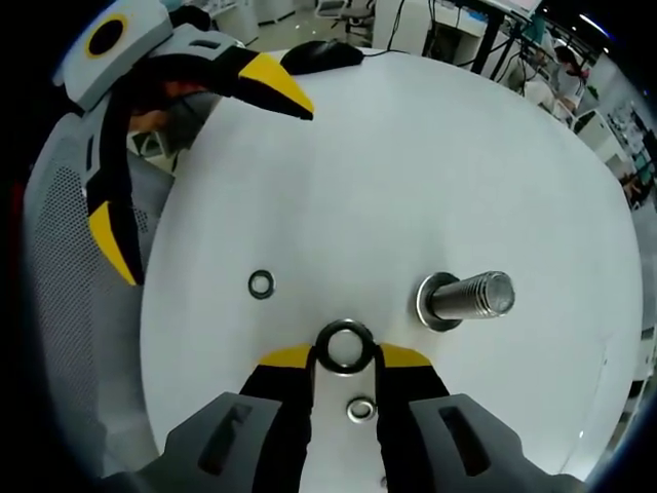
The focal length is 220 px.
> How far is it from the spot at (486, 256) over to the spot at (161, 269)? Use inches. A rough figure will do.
10 in
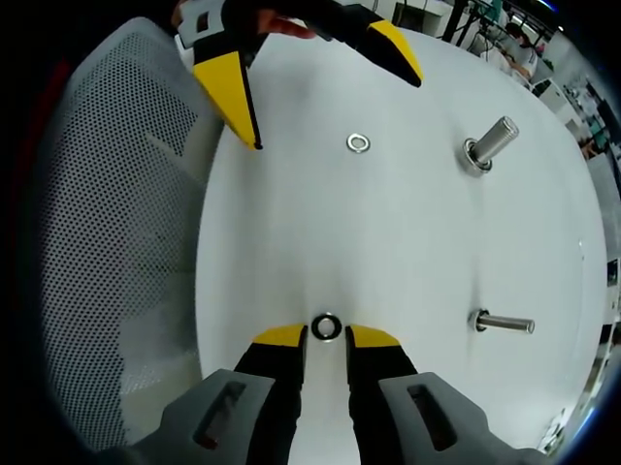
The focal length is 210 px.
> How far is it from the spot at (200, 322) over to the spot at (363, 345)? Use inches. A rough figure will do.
5 in
